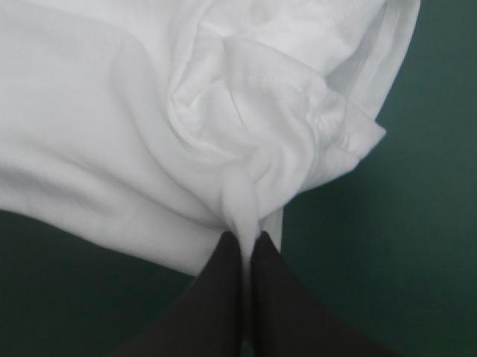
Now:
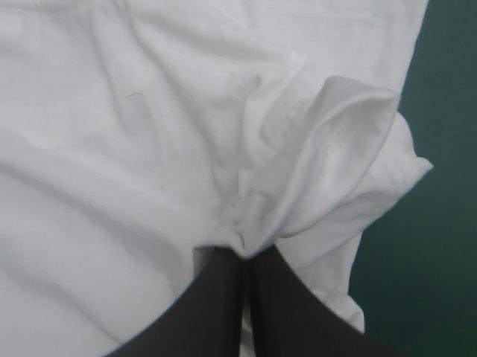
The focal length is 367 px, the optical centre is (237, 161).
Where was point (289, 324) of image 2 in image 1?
on the gripper
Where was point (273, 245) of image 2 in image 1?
on the gripper
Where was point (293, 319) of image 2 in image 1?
on the gripper
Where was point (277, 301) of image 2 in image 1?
on the gripper
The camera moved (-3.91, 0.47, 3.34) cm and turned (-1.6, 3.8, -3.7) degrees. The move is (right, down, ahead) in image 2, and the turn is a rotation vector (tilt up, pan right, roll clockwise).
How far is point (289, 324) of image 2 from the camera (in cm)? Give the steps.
Match in image 1: it moves with the camera, so can't triangulate
Depth ≈ 6.9 cm
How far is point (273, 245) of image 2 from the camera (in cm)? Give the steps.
Match in image 1: it moves with the camera, so can't triangulate
Depth ≈ 10.7 cm
